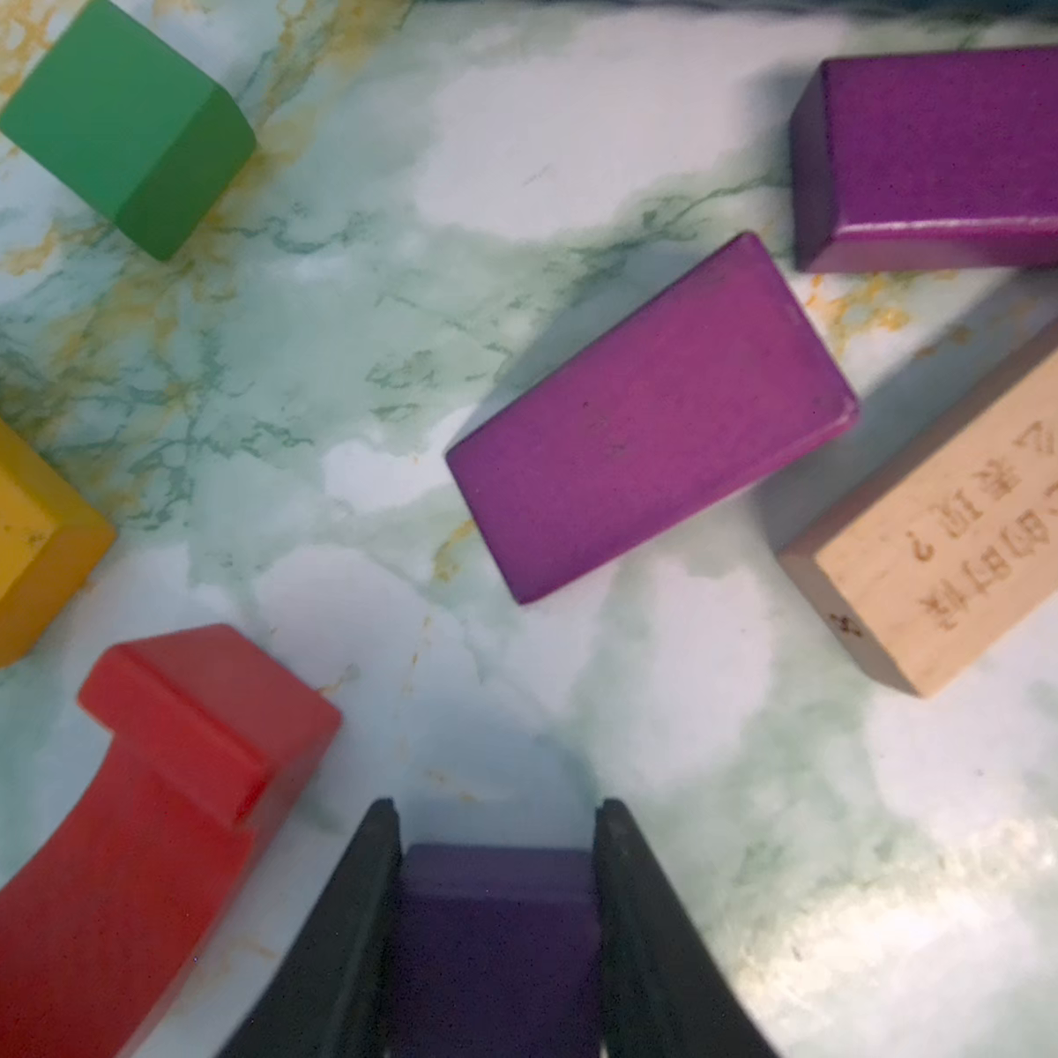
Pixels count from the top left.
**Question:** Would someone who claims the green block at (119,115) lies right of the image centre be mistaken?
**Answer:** yes

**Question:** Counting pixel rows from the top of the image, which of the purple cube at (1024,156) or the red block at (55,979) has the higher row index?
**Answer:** the red block

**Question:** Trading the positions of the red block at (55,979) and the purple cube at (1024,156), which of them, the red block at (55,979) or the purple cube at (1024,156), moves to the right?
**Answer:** the red block

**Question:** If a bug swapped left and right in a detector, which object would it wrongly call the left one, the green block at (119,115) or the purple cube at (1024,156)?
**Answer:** the purple cube

